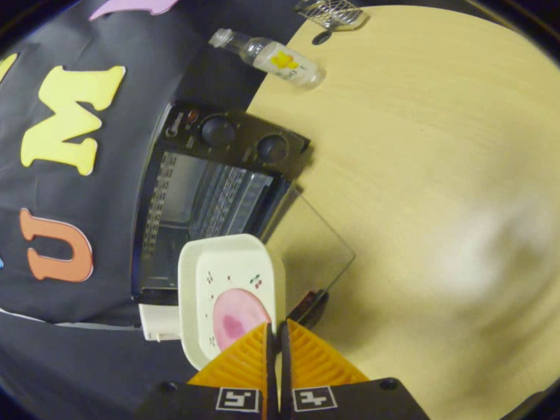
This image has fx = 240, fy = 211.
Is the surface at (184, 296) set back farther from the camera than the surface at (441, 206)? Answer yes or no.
yes
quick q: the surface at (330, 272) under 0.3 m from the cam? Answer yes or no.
yes
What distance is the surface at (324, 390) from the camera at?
The depth is 0.057 m.
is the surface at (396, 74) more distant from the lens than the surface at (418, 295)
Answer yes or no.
yes
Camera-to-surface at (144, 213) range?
It's roughly 0.261 m from the lens.
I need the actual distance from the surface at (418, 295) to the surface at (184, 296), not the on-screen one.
About 0.237 m, straight-line.
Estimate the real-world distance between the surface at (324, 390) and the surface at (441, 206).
approx 0.186 m
